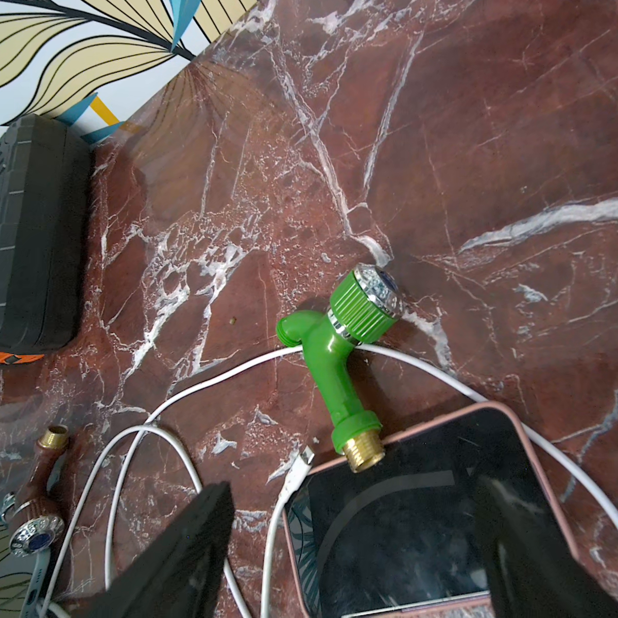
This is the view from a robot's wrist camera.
### After going 1.3 cm forward, am I still short of the glossy pink-cased phone? Reply YES or NO.
YES

### Does the glossy pink-cased phone lie left or right of the jaws? Use a full sentence.
From the hand's current position, the glossy pink-cased phone is to the right.

### In the robot's wrist image, does the tool tip move up or down to aim at the glossy pink-cased phone? Use a full sentence.
To point straight at the glossy pink-cased phone, the robot's hand shifts in its camera picture down.

